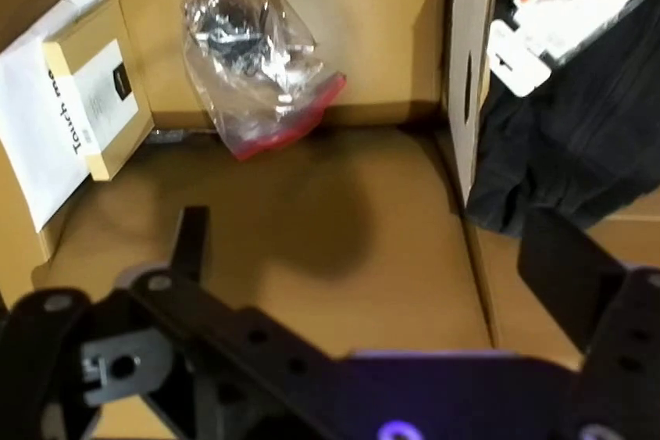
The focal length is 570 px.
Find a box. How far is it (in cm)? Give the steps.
Position in the image: (87, 51)
Opposite edges: (78, 20), (122, 164)
Size in pixels = sqrt((122 - 78)^2 + (164 - 20)^2) = 151 px
Physical size ≈ 22.1 cm
Depth = focal length * physical size / size in pixels = 570 * 22.1 / 151 = 83.4 cm
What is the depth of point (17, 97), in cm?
70.2
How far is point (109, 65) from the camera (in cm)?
84.5
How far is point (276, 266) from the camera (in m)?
0.749
